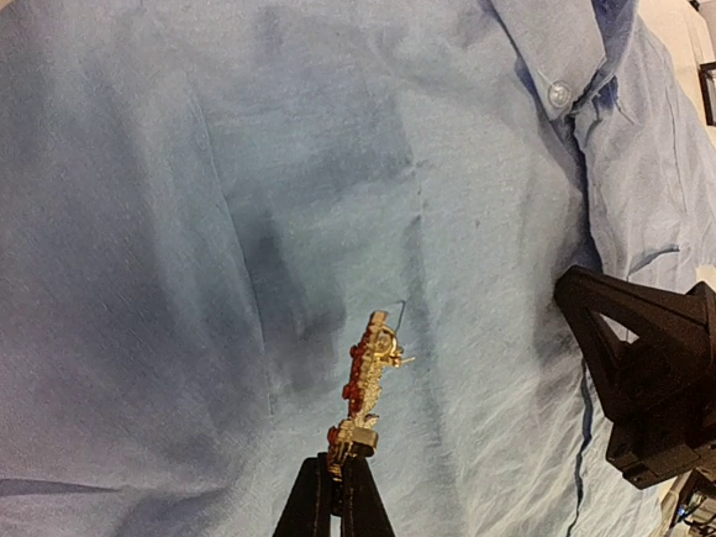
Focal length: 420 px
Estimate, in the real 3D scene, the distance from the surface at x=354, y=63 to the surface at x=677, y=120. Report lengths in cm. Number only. 35.9
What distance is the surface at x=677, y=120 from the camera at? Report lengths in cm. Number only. 30.0
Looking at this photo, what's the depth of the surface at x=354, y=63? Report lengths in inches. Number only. 4.7
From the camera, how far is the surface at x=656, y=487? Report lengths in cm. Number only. 36.2
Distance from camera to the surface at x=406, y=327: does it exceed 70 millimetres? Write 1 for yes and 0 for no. 1
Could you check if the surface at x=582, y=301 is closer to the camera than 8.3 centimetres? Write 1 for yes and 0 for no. 0
